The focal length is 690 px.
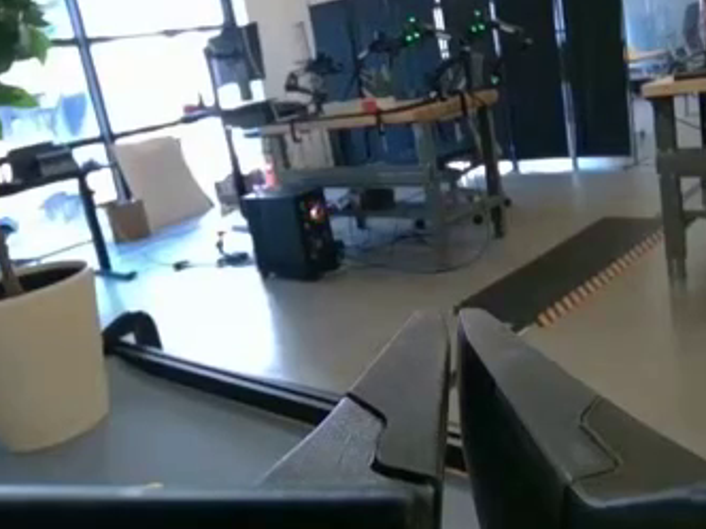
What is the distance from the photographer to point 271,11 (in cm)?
523.0

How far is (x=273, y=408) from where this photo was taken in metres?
0.595

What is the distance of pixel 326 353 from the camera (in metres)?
2.822

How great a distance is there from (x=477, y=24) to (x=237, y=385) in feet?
11.606

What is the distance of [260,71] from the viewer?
4815 mm

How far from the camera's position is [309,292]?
363.7cm

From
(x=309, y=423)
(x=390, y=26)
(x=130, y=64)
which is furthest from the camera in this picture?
(x=130, y=64)

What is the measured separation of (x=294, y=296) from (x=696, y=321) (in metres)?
1.964

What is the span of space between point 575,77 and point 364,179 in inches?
60.64

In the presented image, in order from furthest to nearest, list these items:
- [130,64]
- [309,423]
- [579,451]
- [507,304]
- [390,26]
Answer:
1. [130,64]
2. [390,26]
3. [507,304]
4. [309,423]
5. [579,451]

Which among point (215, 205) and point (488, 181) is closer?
point (488, 181)

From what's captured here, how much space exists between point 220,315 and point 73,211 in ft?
6.113

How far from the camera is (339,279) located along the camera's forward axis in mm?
3793

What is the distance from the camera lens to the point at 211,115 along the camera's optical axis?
5.080 m

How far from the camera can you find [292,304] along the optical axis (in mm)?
3494

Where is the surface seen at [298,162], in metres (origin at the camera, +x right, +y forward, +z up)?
(-0.350, 4.576, 0.676)

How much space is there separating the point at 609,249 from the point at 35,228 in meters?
3.619

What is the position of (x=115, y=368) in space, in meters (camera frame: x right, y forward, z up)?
(-0.257, 0.776, -0.113)

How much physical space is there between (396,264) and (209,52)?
212.1 centimetres

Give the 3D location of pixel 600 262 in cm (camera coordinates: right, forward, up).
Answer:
(116.4, 318.6, 1.1)

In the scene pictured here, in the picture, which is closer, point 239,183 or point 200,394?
point 200,394

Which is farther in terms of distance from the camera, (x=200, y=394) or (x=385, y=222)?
(x=385, y=222)

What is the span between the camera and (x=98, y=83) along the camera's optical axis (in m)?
4.832
